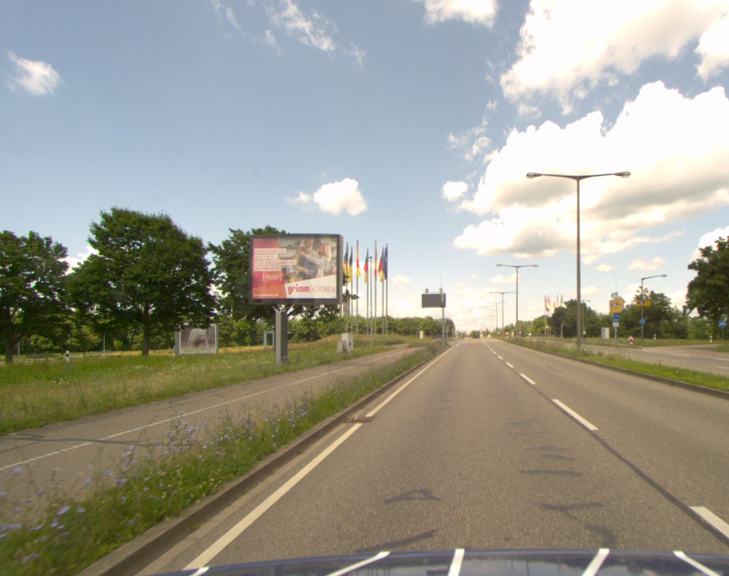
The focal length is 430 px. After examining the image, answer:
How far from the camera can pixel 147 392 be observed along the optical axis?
11724mm

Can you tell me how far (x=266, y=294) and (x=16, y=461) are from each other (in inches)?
503

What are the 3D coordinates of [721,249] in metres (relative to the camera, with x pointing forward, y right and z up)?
(39.02, 38.07, 4.55)

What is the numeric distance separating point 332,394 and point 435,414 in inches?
85.1

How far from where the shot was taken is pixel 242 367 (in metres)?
16.9

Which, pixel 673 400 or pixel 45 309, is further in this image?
pixel 45 309

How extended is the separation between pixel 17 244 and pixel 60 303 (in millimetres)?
5490

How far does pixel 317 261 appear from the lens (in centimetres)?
1842

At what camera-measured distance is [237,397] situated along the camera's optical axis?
11.1 m

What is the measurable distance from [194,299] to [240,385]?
114 ft

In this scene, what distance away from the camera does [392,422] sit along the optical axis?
7923 mm

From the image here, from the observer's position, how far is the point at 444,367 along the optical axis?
19.5m

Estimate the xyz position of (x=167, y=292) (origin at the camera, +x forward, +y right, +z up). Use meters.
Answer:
(42.51, -16.42, -0.75)

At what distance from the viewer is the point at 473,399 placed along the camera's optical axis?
33.0 feet

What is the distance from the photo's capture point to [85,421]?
8.42m

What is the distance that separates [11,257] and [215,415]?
1672 inches

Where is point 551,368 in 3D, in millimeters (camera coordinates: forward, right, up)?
(16417, 7849, -3314)

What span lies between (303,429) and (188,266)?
39.1 m

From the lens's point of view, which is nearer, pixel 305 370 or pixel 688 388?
pixel 688 388

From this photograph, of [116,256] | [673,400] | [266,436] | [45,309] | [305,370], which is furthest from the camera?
[45,309]

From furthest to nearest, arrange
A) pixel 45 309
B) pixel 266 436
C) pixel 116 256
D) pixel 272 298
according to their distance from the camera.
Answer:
pixel 45 309
pixel 116 256
pixel 272 298
pixel 266 436

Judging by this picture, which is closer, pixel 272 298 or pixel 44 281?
pixel 272 298

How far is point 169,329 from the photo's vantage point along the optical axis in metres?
49.3
